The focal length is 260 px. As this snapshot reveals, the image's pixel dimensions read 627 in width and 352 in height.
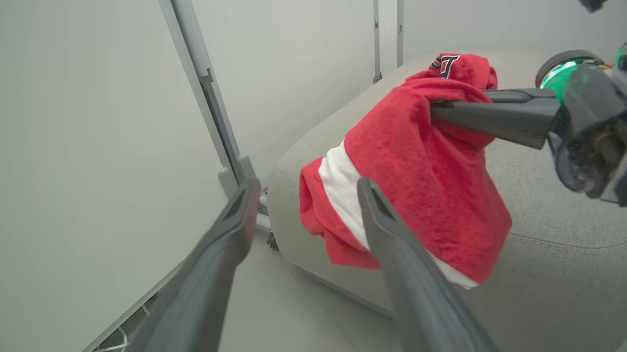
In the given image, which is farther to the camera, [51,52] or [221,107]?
[221,107]

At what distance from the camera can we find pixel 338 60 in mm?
1119

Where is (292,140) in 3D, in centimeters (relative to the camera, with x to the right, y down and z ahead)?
(-7.8, -13.9, 96.8)

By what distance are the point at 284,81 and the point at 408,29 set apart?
852 millimetres

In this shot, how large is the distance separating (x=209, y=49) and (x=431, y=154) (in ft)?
2.10

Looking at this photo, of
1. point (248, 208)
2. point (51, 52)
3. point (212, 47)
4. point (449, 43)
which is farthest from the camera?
point (449, 43)

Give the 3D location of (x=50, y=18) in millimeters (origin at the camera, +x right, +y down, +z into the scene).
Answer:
(-429, -257, 378)

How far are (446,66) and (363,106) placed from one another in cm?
25.9

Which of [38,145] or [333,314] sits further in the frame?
[333,314]

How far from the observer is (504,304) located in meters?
0.30

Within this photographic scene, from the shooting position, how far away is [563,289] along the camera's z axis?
0.26 m

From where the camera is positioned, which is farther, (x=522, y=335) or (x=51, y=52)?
(x=51, y=52)

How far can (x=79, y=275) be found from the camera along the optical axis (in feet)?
1.61

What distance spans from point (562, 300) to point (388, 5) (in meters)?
1.45

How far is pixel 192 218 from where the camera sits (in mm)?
680

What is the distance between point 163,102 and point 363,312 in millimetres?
650

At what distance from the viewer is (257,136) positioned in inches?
32.31

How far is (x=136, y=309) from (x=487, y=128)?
2.553ft

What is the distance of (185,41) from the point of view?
0.58m

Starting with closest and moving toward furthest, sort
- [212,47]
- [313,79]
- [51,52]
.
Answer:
[51,52]
[212,47]
[313,79]

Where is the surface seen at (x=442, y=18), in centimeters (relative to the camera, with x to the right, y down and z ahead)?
(61.1, -74.3, 113.9)

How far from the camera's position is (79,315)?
1.643ft

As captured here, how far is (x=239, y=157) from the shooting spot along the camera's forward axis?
77.3 centimetres
